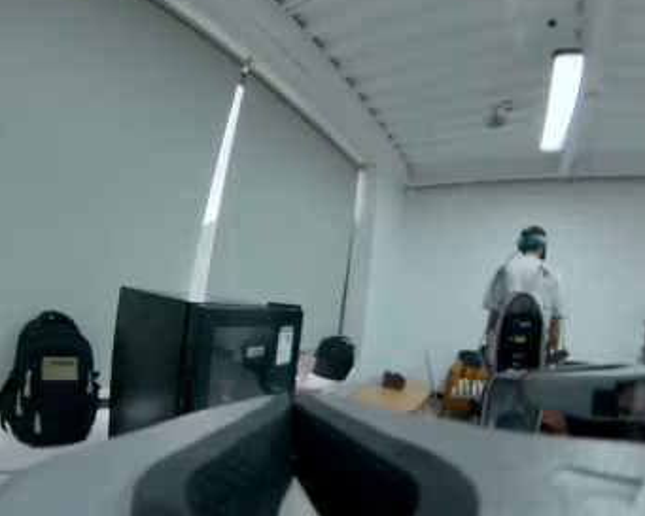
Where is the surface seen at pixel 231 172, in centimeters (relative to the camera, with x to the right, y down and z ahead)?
(-54.2, -52.2, 162.7)

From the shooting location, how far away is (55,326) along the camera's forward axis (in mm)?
804

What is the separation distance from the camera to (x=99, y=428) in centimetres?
91.2

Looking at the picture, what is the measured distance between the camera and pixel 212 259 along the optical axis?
1536mm

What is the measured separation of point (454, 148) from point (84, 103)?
11.110ft

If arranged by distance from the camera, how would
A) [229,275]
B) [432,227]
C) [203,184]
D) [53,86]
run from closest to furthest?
1. [53,86]
2. [203,184]
3. [229,275]
4. [432,227]

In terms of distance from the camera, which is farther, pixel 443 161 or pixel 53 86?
pixel 443 161

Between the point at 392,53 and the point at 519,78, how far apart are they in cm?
103.8

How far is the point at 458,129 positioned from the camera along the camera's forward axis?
8.855 feet

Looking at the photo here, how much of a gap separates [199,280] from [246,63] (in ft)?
4.787

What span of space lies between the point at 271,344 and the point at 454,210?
3.388 metres

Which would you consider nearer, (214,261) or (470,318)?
(214,261)

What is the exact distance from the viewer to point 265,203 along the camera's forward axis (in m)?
1.883

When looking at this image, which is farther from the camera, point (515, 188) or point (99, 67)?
point (515, 188)

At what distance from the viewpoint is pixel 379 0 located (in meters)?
1.429

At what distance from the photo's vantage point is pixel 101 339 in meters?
1.014

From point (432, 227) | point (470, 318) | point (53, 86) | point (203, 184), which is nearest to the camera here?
point (53, 86)

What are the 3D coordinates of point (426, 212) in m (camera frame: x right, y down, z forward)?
(1.348, -0.581, 3.623)

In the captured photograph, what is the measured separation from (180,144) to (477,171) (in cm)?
334.3

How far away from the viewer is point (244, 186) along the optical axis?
1.718 m

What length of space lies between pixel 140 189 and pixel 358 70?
1915mm

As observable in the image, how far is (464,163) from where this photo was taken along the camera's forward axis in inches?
132.78

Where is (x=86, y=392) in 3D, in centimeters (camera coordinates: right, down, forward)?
(-90.4, 53.7, 82.3)
